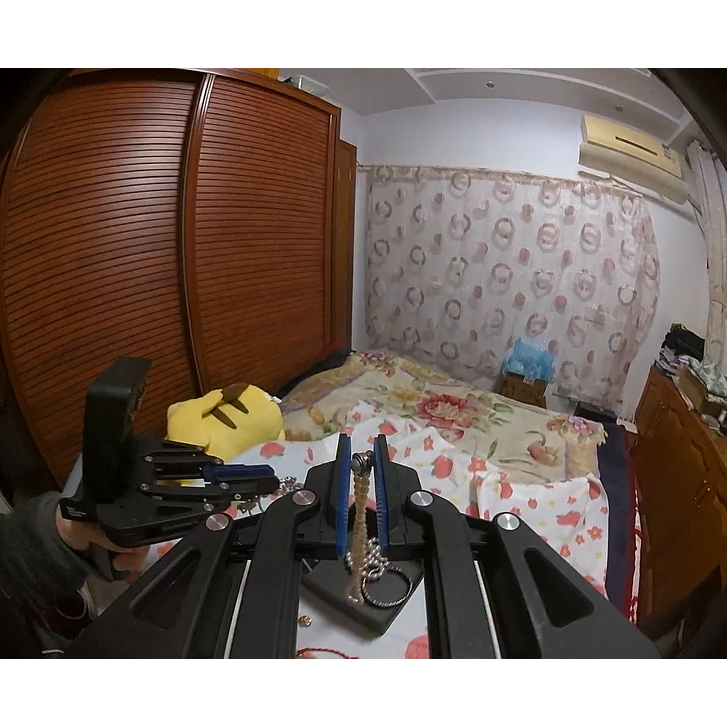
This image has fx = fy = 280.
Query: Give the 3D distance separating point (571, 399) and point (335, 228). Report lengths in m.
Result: 1.90 m
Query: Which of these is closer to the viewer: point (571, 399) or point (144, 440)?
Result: point (144, 440)
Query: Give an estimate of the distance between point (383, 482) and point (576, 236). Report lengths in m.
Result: 2.05 m
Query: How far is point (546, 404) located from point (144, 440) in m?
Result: 2.15 m
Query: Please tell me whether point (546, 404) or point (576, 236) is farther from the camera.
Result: point (546, 404)
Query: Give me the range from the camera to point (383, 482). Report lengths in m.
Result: 0.09 m
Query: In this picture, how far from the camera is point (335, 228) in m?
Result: 1.23 m
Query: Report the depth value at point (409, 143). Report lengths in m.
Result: 1.63 m
